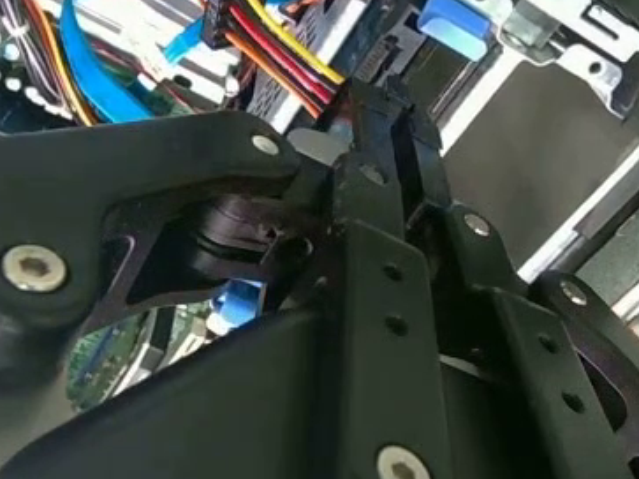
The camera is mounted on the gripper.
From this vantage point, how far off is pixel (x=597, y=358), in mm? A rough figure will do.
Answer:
114 millimeters.
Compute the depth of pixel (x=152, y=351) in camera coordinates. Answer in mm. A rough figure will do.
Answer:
The camera is 338 millimeters from pixel (x=152, y=351).
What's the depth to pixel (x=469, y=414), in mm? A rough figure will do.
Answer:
Maybe 89 millimeters.
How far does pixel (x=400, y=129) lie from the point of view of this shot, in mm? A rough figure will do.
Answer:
Estimated at 154 millimeters.
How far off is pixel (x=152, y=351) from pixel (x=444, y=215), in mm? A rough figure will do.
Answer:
That's roughly 239 millimeters.
